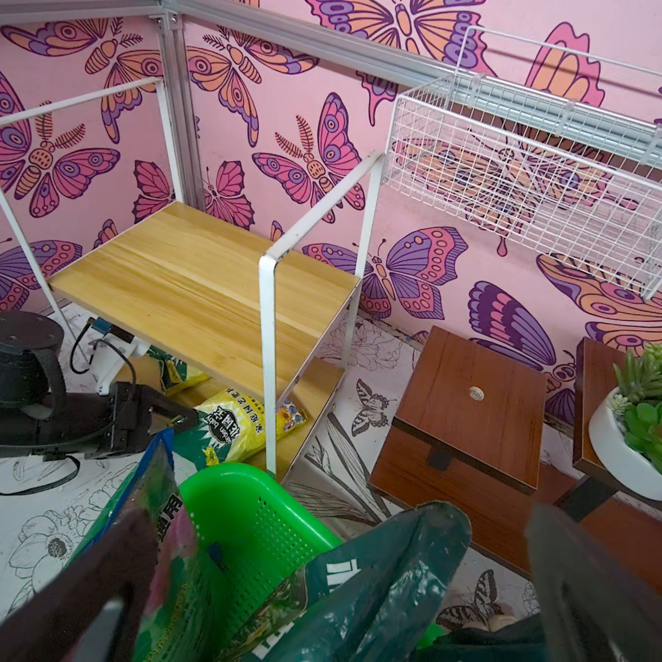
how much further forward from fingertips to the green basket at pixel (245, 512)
22.6 cm

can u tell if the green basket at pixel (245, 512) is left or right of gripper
Left

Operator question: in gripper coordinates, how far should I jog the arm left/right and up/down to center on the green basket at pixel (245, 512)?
Left by 11.2 cm and down by 28.8 cm

